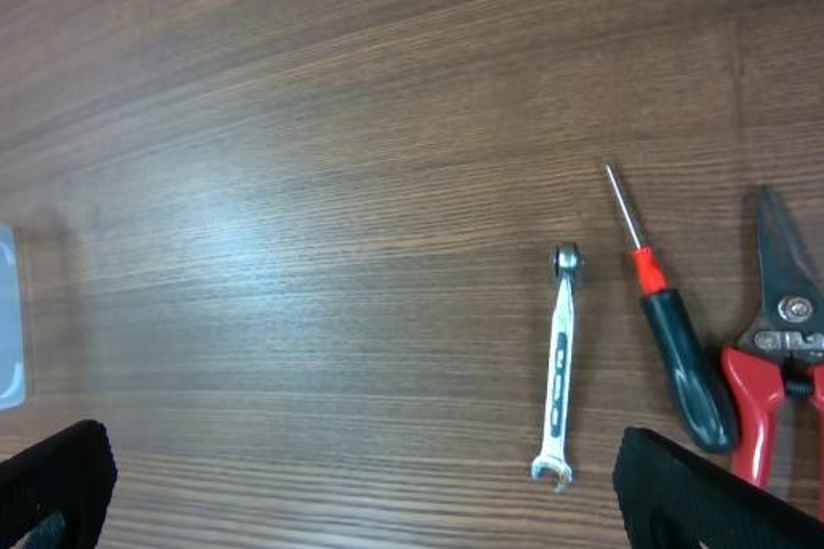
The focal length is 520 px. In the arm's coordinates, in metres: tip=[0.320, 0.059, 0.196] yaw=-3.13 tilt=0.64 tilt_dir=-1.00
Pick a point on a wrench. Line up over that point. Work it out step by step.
Wrench: pixel (557, 367)
Where the gripper would land: (504, 357)
Offset right in the image ≈ 0.028 m
Offset up in the image ≈ -0.002 m
Image right, in the arm's axes = (cos(yaw), sin(yaw)) = (cos(-3.13), sin(-3.13)) = (-1.000, -0.012)
Image up, in the arm's axes = (-sin(yaw), cos(yaw)) = (0.012, -1.000)
Move = offset right * image right + offset up * image up = 0.028 * (-1.000, -0.012) + (-0.002) * (0.012, -1.000) = (-0.028, 0.002) m
Target = tip + move = (0.320, 0.059) + (-0.028, 0.002) = (0.292, 0.061) m
Distance to move = sqrt((-0.028)^2 + 0.002^2) = 0.028 m
Already lined up (within 0.02 m)? 0.028 >= 0.02, so no
